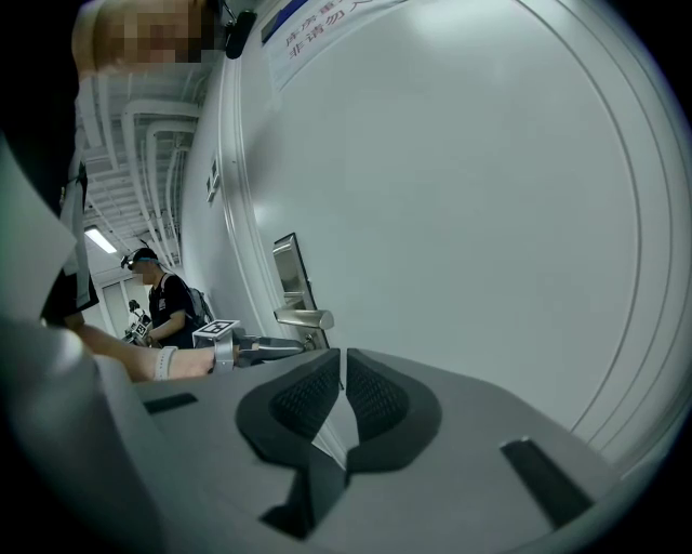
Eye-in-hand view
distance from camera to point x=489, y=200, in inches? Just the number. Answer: 4.3
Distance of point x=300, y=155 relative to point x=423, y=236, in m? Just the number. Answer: 0.218
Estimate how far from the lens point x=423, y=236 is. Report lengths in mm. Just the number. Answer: 155
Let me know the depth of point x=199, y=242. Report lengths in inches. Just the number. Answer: 30.9
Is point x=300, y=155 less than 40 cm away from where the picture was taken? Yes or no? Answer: Yes
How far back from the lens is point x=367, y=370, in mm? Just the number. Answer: 80
